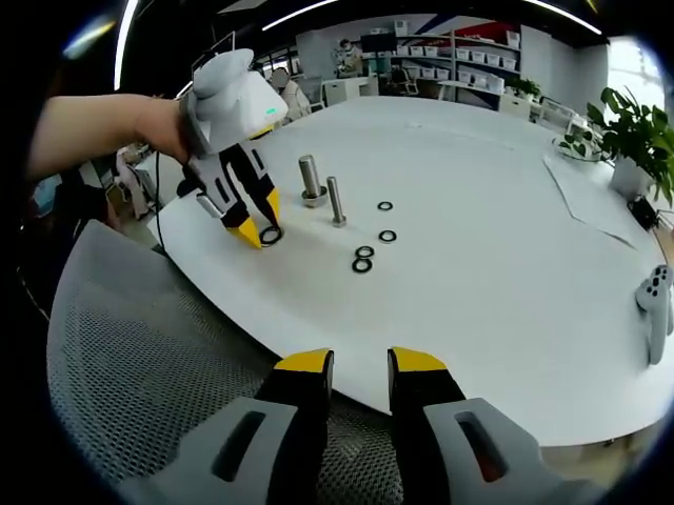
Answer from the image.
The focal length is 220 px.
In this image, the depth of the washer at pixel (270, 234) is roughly 0.272 meters.
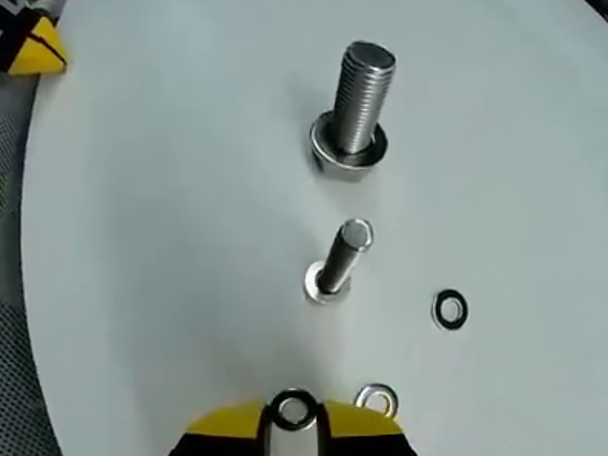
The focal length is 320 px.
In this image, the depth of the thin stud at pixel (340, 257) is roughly 0.098 meters.
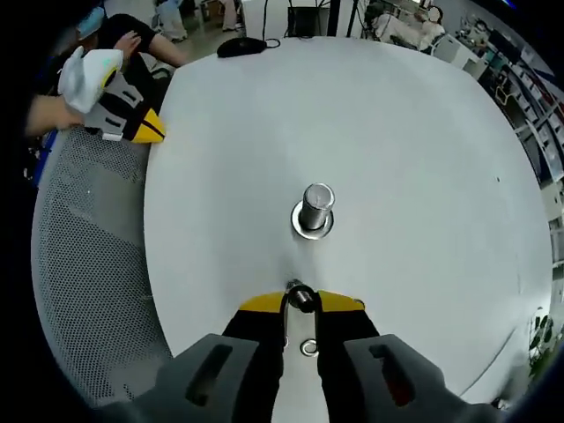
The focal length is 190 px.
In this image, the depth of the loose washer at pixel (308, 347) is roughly 0.139 meters.
